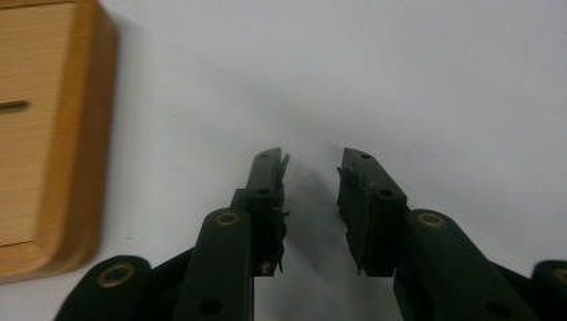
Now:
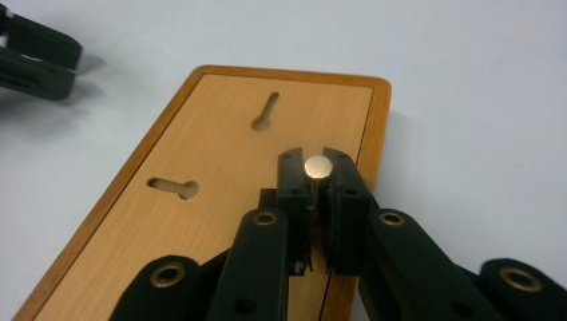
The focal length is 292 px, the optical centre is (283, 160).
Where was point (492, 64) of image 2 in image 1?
out of view
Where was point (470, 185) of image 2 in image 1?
[250, 28]
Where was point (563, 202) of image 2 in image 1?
[329, 41]
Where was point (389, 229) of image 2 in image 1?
on the gripper
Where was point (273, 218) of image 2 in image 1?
on the gripper
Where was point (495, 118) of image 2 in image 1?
out of view
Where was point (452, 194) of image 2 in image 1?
[230, 36]
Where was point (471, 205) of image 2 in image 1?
[245, 45]
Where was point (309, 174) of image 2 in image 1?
moved
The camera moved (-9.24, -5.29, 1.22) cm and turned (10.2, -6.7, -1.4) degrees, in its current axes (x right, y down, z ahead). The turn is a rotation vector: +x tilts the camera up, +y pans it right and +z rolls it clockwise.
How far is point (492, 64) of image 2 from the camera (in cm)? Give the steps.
In image 1: out of view, so can't triangulate
Depth by eye: about 19.3 cm
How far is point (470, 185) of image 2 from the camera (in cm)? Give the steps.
In image 1: (250, 28)
Lens distortion: small
Corrected for the turn = (250, 28) rotated by (-10.2, 6.7, 1.4) degrees = (288, 87)
Disparity in x = 288 - 470 = -182 px
Pixels from centre = 288 - 283 = 5 px
Depth = (focal length * move right - pixels from centre * move ahead) / disparity = (292 * (-9.24) - 5 * 1.22) / (-182) = (-2698.08 - 6.1) / (-182) = -2704.18 / (-182) = 14.9 cm
